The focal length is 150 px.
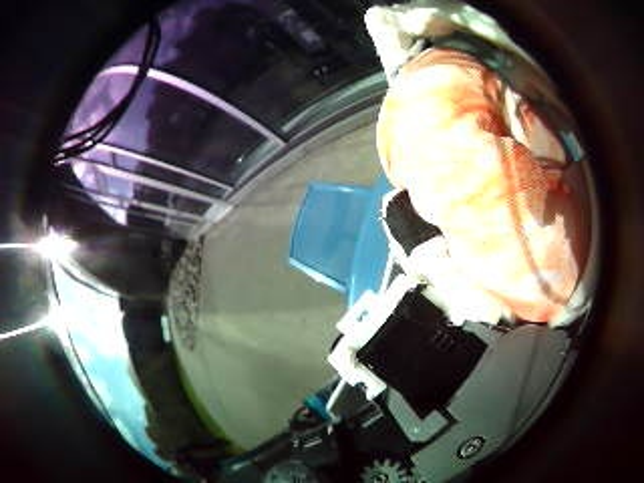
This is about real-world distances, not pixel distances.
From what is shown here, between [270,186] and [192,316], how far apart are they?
4.664m

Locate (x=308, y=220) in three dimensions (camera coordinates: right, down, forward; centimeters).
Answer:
(-5.9, -9.2, 80.4)

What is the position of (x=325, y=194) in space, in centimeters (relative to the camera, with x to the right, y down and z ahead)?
(2.6, -22.5, 77.1)

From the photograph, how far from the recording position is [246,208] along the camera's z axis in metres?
2.122

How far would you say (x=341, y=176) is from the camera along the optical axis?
1.260 m

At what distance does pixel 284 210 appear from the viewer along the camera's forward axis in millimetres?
1601

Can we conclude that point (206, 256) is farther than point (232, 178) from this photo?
Yes

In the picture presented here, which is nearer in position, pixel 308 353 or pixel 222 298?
pixel 308 353

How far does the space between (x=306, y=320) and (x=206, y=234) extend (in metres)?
3.481

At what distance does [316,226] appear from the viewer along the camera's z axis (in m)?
0.771

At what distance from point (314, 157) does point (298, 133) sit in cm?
29.9

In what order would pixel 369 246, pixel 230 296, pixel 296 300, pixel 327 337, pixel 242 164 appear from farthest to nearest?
pixel 230 296, pixel 242 164, pixel 296 300, pixel 327 337, pixel 369 246

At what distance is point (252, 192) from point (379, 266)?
2.275 m

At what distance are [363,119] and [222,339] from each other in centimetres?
386.9

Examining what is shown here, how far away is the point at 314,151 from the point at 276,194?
655 millimetres

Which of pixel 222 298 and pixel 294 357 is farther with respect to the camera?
pixel 222 298

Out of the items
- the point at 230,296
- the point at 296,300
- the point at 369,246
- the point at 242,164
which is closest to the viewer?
the point at 369,246

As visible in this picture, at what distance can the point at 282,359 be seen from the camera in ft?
4.354

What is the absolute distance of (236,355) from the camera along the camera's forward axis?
1.871m

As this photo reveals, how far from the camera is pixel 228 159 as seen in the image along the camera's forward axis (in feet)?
5.222

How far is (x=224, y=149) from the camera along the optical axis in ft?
4.693

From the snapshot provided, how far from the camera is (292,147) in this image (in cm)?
142.8

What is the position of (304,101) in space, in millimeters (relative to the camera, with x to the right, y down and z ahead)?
(-142, -1280, 1120)
